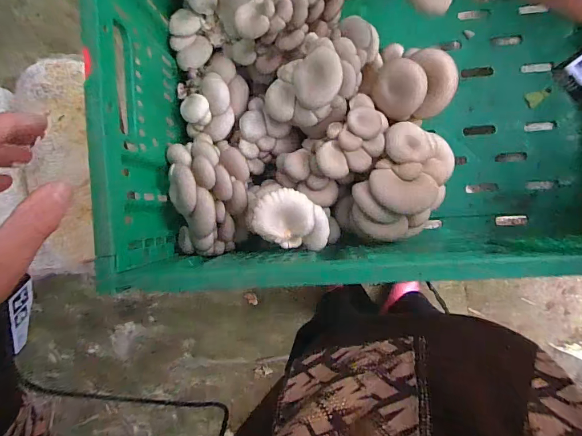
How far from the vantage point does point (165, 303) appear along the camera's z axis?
143.3cm

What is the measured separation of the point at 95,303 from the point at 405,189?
4.607ft

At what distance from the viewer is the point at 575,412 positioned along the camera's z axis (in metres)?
0.208

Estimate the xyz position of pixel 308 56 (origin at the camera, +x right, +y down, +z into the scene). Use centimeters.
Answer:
(1.9, -17.4, 39.4)

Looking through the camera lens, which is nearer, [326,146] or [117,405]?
[326,146]

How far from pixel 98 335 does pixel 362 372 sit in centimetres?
144.5

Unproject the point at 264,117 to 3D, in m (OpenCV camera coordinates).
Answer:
(-0.033, -0.124, 0.450)

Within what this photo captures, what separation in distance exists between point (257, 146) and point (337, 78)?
5.19 inches

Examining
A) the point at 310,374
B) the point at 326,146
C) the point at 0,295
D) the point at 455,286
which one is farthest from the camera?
the point at 455,286

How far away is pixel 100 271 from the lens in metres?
0.311

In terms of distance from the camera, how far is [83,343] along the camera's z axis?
55.74 inches

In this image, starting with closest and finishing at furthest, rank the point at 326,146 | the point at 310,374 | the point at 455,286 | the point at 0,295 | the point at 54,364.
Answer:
1. the point at 0,295
2. the point at 310,374
3. the point at 326,146
4. the point at 455,286
5. the point at 54,364

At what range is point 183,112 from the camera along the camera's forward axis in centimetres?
44.8

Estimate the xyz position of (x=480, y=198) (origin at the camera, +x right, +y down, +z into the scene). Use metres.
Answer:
(0.262, -0.026, 0.504)

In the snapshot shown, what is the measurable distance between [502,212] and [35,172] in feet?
2.273

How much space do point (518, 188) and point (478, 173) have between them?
0.186 ft

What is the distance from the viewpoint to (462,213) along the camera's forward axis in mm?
502

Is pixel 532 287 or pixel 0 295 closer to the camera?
pixel 0 295

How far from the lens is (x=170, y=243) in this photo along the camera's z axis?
17.04 inches

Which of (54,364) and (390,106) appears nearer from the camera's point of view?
(390,106)

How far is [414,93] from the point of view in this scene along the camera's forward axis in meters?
0.417

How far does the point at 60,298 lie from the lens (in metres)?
1.378

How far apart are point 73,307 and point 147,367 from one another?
37.0cm
